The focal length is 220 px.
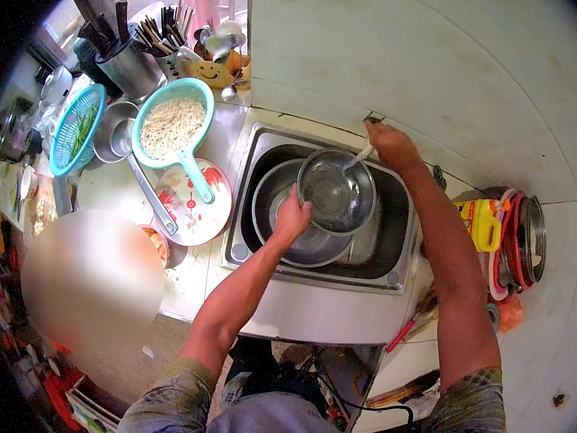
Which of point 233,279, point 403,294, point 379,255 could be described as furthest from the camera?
point 379,255

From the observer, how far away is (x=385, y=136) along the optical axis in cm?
37.7

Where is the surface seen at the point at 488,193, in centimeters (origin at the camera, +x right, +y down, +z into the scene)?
(81.6, -10.7, 63.5)

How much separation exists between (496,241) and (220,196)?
70.7cm

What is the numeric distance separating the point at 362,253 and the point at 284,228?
0.404m

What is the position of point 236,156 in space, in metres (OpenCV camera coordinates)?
(-0.136, -0.152, 0.544)

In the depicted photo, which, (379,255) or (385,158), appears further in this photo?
(379,255)

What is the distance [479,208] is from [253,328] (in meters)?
0.702

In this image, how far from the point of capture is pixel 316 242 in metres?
0.657

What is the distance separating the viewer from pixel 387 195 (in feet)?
2.406

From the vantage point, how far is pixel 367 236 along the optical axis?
0.730 m

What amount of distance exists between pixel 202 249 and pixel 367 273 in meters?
0.554

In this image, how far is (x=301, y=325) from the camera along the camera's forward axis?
55.6 cm

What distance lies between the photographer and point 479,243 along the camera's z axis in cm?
41.8

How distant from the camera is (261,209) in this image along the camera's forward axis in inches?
24.92

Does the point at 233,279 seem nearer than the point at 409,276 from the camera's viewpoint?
Yes

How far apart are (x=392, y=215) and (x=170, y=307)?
30.71 inches

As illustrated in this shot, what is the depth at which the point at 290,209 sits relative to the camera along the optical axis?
47.3cm

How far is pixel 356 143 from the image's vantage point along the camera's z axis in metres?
0.577

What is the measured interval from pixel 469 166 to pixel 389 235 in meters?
0.383

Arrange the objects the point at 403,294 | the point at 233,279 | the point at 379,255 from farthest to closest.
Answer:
the point at 379,255, the point at 403,294, the point at 233,279

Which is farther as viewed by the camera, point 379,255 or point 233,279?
point 379,255

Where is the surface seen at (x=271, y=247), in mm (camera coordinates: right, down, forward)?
(-33, 58, 423)
